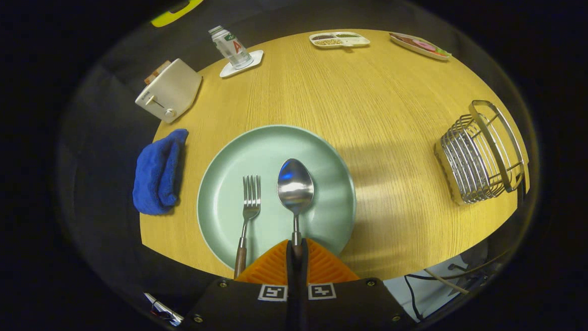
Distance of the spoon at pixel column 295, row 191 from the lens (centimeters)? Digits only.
15.2
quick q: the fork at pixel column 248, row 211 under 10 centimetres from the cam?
No
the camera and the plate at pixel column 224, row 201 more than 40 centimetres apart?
No
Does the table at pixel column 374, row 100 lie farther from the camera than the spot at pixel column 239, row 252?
Yes
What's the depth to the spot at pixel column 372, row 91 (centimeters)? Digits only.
21.1
